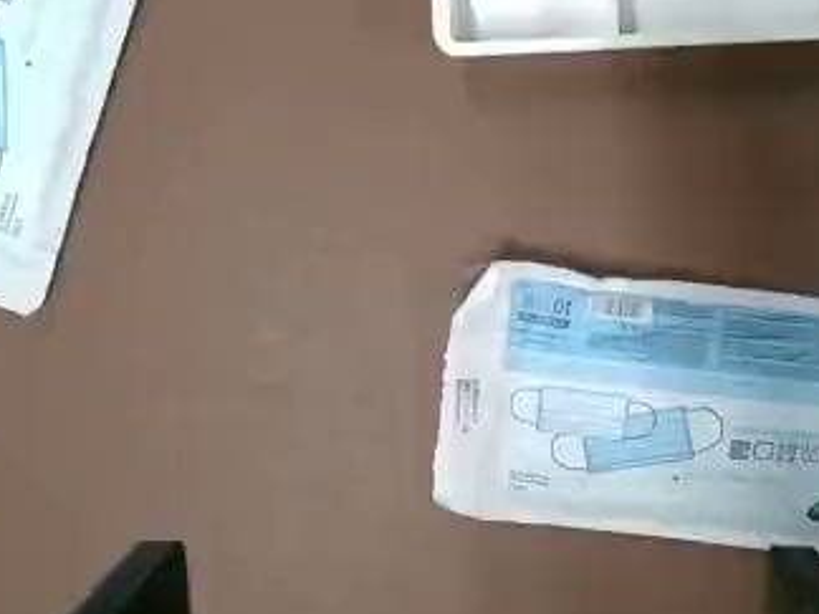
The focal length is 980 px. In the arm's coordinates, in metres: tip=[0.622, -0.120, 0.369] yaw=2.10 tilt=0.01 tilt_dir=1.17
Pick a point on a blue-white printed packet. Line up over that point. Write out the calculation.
Blue-white printed packet: pixel (671, 403)
Spot straight below the gripper: (526, 243)
Error right in the picture: about 0.075 m
Error up in the picture: about -0.083 m
Picture right, in the arm's axes = (cos(yaw), sin(yaw)) = (cos(2.10), sin(2.10)) = (-0.505, 0.863)
Picture up, in the arm's axes = (-sin(yaw), cos(yaw)) = (-0.863, -0.505)
Move = error right * picture right + error up * picture up = 0.075 * (-0.505, 0.863) + (-0.083) * (-0.863, -0.505) = (0.034, 0.107) m
Target = tip + move = (0.622, -0.120) + (0.034, 0.107) = (0.656, -0.013) m
Length of the move = sqrt(0.034^2 + 0.107^2) = 0.112 m
Lined up before the move (within 0.02 m)? 0.112 >= 0.02, so no
